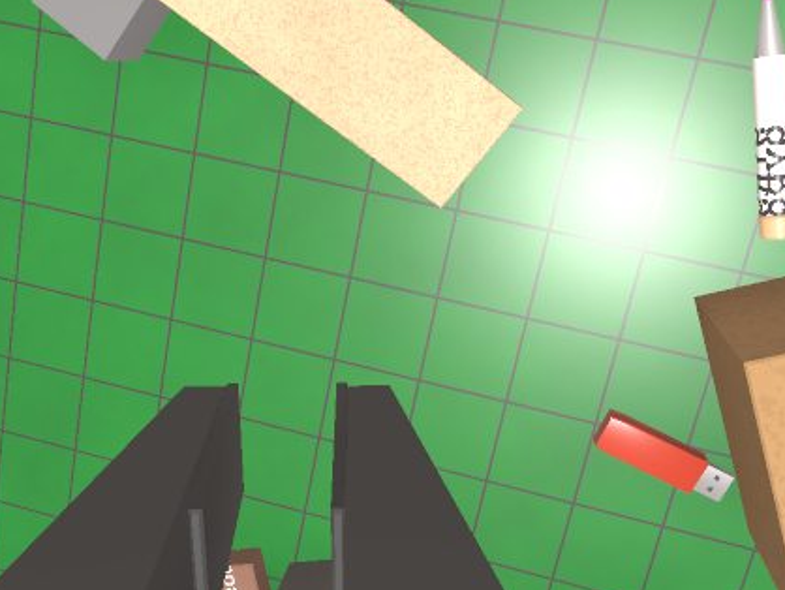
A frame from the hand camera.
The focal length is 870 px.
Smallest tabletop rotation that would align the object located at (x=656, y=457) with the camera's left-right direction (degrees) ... 25
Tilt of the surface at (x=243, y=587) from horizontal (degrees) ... 0
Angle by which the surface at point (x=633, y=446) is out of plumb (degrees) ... 90
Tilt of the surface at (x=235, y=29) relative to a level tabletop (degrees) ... 13
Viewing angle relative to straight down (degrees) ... 17
